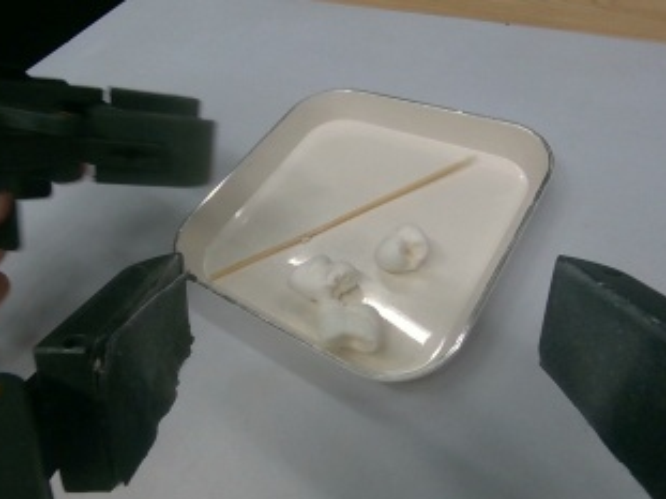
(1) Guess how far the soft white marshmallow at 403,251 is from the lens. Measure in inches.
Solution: The camera is 8.3 inches from the soft white marshmallow at 403,251.
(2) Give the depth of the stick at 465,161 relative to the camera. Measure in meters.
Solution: Somewhere near 0.247 meters.
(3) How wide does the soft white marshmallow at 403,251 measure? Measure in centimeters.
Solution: I'd estimate 2.3 centimeters.
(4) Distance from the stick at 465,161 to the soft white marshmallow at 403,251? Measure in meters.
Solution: 0.072 meters
